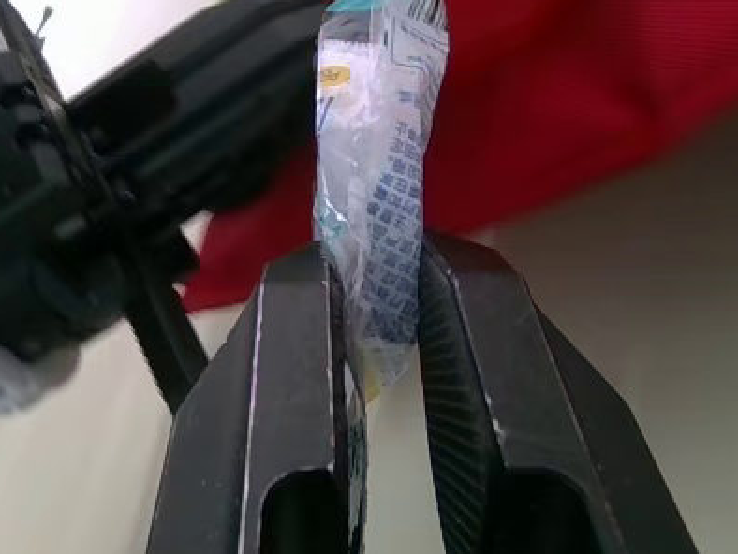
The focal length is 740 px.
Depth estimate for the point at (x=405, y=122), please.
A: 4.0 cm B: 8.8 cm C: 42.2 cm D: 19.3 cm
B
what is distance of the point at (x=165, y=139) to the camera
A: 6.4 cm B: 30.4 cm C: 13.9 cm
C
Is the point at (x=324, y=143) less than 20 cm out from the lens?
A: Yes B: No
A
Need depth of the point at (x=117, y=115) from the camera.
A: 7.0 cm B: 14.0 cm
B
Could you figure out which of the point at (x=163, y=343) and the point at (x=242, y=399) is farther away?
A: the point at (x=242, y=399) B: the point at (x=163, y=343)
B
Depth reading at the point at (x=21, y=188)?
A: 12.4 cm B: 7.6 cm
A
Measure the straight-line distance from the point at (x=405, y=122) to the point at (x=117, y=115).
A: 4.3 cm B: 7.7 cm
B
